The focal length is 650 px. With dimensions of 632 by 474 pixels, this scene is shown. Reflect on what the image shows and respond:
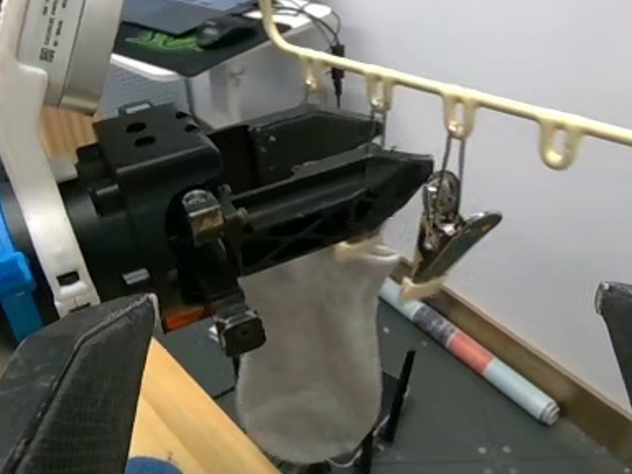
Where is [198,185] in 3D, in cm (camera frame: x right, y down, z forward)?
(-3.2, -1.4, 17.6)

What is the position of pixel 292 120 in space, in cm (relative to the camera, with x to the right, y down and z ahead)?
(-0.7, -3.7, 20.3)

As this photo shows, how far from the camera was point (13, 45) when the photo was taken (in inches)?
5.79

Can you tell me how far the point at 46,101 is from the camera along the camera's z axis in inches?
6.16

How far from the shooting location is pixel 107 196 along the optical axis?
17.1 cm

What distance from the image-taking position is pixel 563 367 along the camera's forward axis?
1149 millimetres

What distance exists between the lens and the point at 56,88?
156mm

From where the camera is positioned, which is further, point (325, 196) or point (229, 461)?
point (229, 461)

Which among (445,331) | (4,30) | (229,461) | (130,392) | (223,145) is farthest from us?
(445,331)

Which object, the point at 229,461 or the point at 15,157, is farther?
the point at 229,461

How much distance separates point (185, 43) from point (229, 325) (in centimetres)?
92.6

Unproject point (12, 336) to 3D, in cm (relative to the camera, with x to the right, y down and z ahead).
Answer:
(-8.3, 2.7, 17.6)

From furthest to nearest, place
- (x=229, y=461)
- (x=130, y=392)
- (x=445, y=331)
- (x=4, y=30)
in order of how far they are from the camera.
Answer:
(x=445, y=331)
(x=229, y=461)
(x=4, y=30)
(x=130, y=392)

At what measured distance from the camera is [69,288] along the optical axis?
16.5 centimetres

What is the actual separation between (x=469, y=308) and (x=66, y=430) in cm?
123.9

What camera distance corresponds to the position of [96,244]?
6.72 inches

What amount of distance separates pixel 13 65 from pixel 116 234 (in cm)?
4.9

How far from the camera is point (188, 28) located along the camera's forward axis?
104.8 cm

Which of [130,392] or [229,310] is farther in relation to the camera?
[229,310]

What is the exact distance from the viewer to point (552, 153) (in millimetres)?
172

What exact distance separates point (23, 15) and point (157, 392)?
31.0 cm

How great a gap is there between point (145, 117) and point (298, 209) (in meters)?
0.052

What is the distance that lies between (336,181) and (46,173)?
7.9 cm
